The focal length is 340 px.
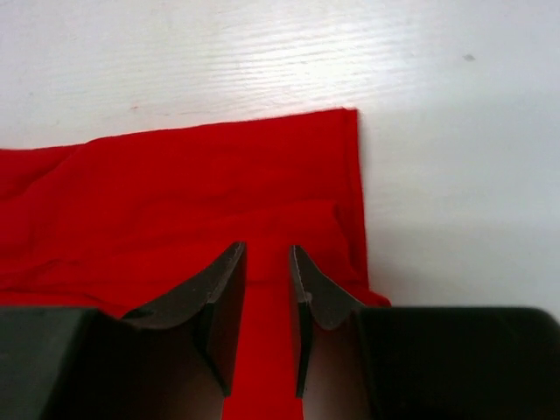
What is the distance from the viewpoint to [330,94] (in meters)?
0.196

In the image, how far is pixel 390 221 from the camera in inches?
7.78

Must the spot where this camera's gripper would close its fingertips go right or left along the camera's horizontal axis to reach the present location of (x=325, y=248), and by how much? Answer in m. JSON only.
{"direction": "right", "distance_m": 0.033}

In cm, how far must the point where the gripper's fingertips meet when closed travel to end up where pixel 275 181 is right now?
6.7

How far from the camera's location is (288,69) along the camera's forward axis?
20.0 cm

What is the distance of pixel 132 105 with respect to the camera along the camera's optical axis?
229 millimetres

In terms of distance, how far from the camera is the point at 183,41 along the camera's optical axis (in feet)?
0.701

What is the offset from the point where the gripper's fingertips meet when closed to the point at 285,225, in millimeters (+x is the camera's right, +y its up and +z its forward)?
(10, 10, 58)

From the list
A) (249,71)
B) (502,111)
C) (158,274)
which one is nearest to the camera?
(502,111)

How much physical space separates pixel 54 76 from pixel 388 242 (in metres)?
0.255

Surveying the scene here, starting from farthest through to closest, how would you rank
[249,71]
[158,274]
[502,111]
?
[158,274], [249,71], [502,111]

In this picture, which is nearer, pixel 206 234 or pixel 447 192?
pixel 447 192

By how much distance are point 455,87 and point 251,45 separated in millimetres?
117

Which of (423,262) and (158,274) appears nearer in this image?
(423,262)

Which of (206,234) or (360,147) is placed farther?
(206,234)

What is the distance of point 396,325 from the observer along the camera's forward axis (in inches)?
1.32

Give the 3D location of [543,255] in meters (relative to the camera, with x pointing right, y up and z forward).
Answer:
(0.140, -0.022, 0.180)

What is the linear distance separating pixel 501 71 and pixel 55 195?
0.949 ft

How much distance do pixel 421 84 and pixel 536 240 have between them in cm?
10.3

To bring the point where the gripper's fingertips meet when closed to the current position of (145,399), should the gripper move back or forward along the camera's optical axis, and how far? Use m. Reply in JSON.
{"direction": "back", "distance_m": 0.098}

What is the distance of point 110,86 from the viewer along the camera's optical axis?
0.759 ft

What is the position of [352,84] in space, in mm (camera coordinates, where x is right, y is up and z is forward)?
(40, 74, 192)

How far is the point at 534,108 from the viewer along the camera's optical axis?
17.2 cm

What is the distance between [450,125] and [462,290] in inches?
3.65

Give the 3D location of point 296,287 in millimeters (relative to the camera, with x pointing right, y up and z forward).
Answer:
(5, -21, 99)

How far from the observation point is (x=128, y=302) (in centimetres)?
24.3

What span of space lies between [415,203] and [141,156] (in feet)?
0.567
